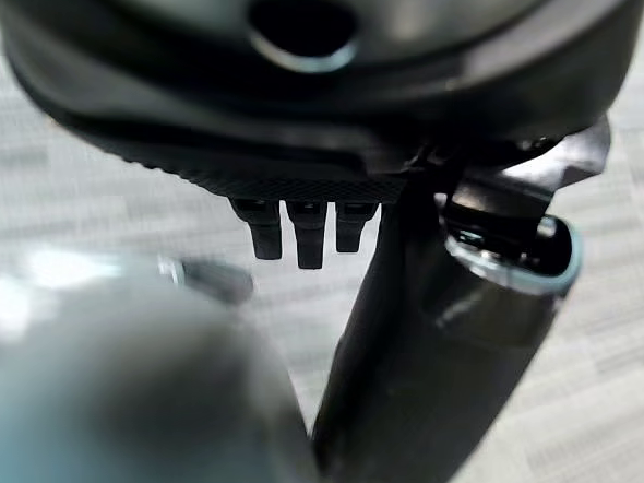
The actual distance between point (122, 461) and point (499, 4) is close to 5.6 in.
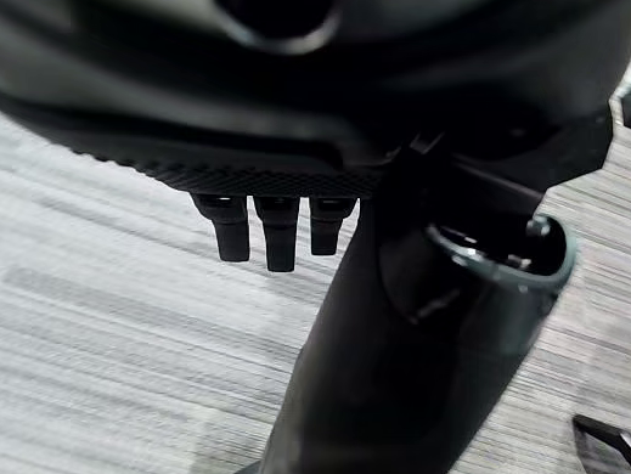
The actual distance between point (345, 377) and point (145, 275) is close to 21.7 in.
